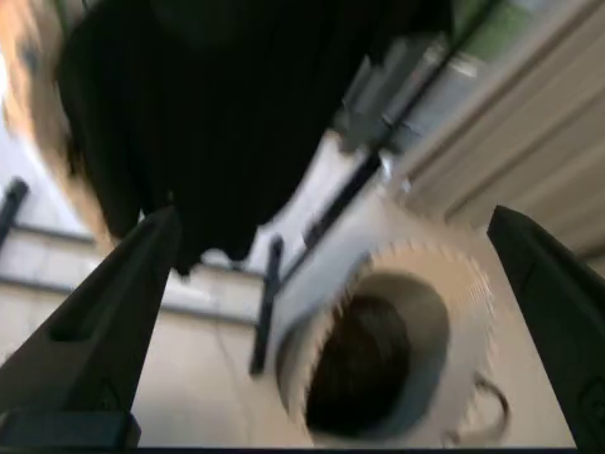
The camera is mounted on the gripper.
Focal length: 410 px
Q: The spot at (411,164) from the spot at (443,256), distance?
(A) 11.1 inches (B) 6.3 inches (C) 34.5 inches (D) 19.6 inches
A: (D)
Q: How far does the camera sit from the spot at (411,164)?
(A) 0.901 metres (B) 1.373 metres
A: (B)
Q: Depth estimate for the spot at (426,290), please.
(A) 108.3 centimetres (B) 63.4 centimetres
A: (A)
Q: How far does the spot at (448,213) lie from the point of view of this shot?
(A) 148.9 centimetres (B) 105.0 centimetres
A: (A)
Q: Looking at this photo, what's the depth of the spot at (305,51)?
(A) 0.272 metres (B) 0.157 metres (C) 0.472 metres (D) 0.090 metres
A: (C)
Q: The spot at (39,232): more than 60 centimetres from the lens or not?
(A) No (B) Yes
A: (B)
